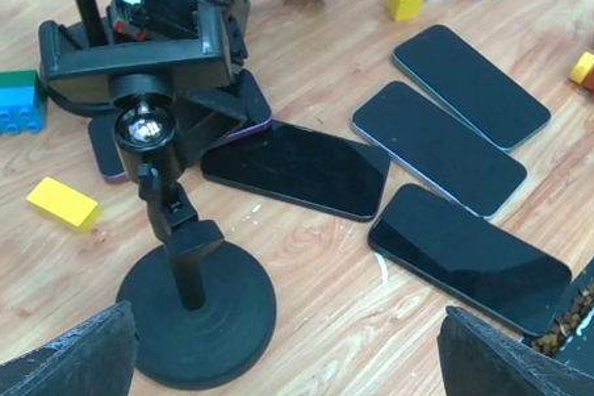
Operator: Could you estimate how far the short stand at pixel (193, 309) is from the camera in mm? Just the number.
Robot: 381
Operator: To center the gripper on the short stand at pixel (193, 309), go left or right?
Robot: left
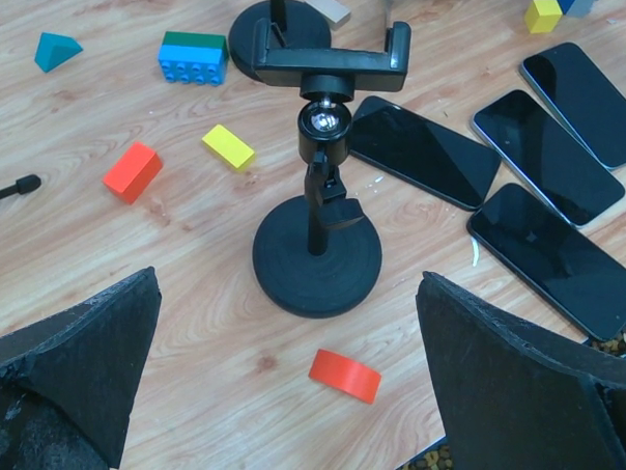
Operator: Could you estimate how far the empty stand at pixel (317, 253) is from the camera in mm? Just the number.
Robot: 374
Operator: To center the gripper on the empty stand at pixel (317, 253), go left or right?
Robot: right
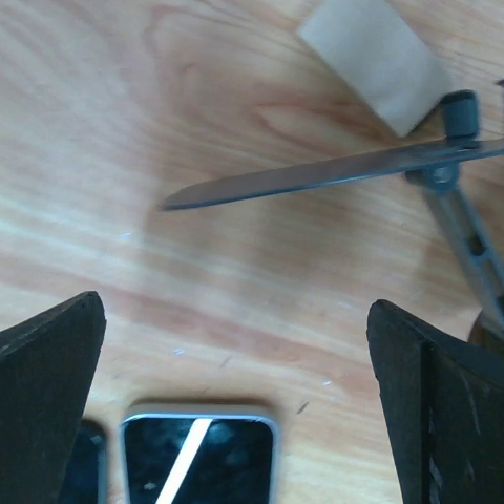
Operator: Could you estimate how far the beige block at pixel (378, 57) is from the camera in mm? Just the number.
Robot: 144
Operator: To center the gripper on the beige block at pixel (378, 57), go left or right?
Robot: right
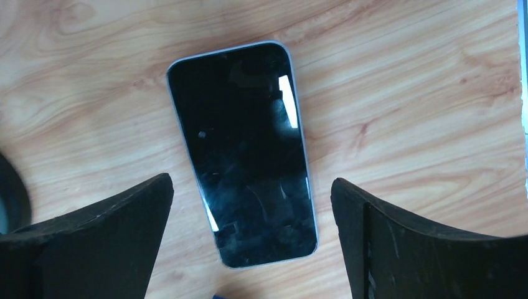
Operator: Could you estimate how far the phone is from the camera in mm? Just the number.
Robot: 167
